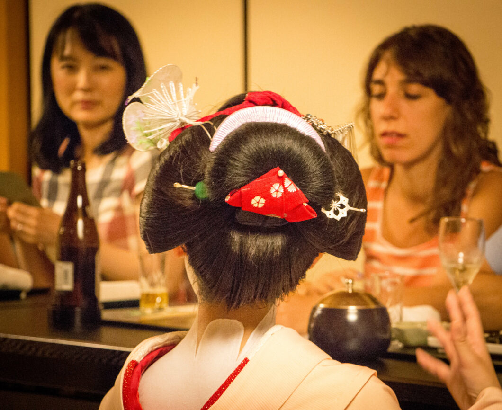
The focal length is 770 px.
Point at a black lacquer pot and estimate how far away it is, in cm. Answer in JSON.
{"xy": [350, 325], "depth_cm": 110.4}
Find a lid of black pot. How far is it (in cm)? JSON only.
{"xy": [349, 298], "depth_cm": 112.9}
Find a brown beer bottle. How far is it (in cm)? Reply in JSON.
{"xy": [77, 261], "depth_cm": 140.7}
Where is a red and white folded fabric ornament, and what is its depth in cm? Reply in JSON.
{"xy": [273, 198], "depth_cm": 83.6}
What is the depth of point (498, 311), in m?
1.373
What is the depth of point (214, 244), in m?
0.887
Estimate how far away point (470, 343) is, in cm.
97.7
